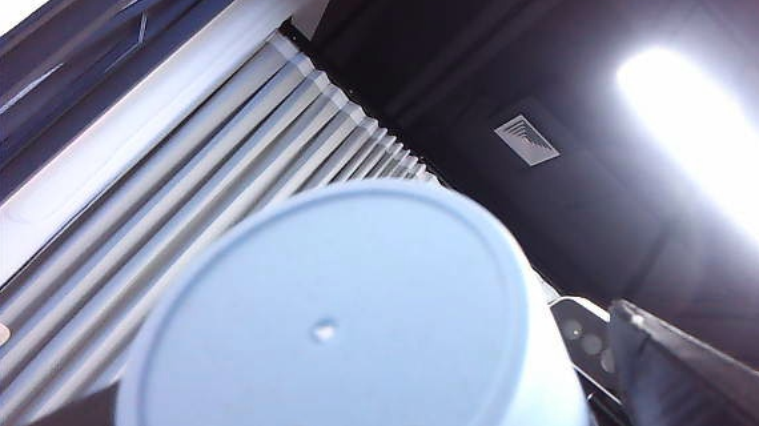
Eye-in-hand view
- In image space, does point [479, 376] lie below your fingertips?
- Yes.
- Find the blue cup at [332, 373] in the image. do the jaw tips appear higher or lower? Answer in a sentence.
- The jaw tips are higher in the image.
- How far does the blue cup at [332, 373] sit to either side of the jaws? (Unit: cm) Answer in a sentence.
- The lateral shift required before the jaws line up with the blue cup at [332, 373] is 1.3 cm to the left.
